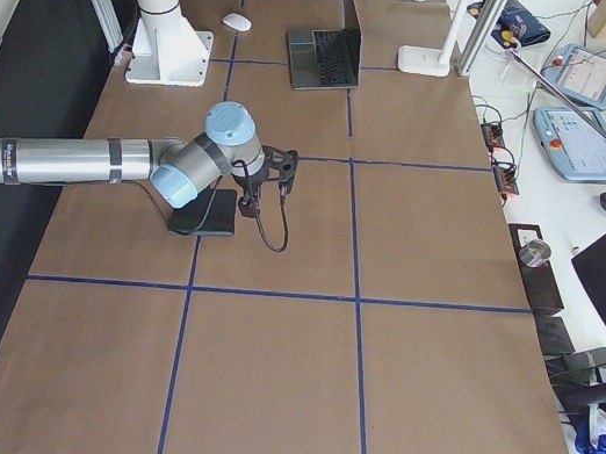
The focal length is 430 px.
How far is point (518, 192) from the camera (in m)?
1.285
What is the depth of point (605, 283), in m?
0.921
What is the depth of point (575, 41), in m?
1.700
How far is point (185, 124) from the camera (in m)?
1.317
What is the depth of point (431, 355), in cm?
93.7
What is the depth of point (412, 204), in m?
1.158
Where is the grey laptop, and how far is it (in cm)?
(331, 57), 149.5 cm
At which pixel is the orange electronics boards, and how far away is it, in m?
(505, 174), 1.290 m
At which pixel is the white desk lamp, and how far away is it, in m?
(411, 60), 1.454 m
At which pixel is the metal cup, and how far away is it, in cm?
(536, 252), 109.2 cm
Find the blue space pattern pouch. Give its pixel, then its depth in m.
(516, 26), 1.719 m
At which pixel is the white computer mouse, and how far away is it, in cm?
(239, 22), 157.1 cm
